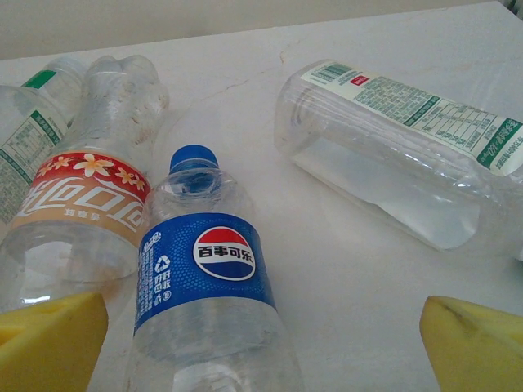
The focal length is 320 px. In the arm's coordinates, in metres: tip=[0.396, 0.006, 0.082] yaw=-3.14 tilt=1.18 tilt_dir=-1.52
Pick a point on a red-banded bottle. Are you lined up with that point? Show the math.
Red-banded bottle: pixel (86, 204)
Spot straight below the gripper: (271, 336)
Gap right in the image ~ -0.083 m
Gap up in the image ~ 0.055 m
Image right, in the arm's axes = (cos(yaw), sin(yaw)) = (cos(-3.14), sin(-3.14)) = (-1.000, -0.002)
Image up, in the arm's axes = (-sin(yaw), cos(yaw)) = (0.002, -1.000)
Move = gap right * image right + gap up * image up = -0.083 * (-1.000, -0.002) + 0.055 * (0.002, -1.000) = (0.083, -0.055) m
New position = tip + move = (0.396, 0.006) + (0.083, -0.055) = (0.479, -0.049) m
Length of the move = sqrt(0.083**2 + (-0.055)**2) = 0.100 m
Lined up (within 0.02 m)? 0.100 >= 0.02, so no
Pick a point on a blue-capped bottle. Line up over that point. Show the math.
Blue-capped bottle: pixel (208, 278)
Spot straight below the gripper: (271, 336)
Gap right in the image ~ -0.021 m
Gap up in the image ~ 0.017 m
Image right, in the arm's axes = (cos(yaw), sin(yaw)) = (cos(-3.14), sin(-3.14)) = (-1.000, -0.002)
Image up, in the arm's axes = (-sin(yaw), cos(yaw)) = (0.002, -1.000)
Move = gap right * image right + gap up * image up = -0.021 * (-1.000, -0.002) + 0.017 * (0.002, -1.000) = (0.021, -0.017) m
New position = tip + move = (0.396, 0.006) + (0.021, -0.017) = (0.417, -0.011) m
Length of the move = sqrt(0.021**2 + (-0.017)**2) = 0.027 m
Already lined up (within 0.02 m)? 0.027 >= 0.02, so no
